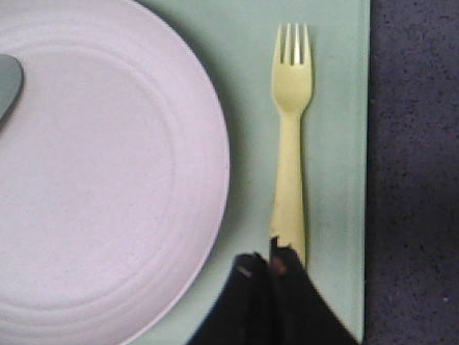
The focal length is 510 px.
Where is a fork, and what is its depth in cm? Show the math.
Position in the image: (292, 64)
Edge pixels: (290, 245), (292, 24)
Apparent size = √((292 - 290)² + (245 - 24)²) = 221 px
Physical size ≈ 13.8 cm
Distance from the camera = focal length · physical size / apparent size = 510 · 13.8 / 221 = 31.8 cm
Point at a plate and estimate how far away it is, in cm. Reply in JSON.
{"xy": [86, 232], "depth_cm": 31.1}
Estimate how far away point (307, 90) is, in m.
0.312
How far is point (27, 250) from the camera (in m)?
0.312
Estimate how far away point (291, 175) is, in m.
0.303
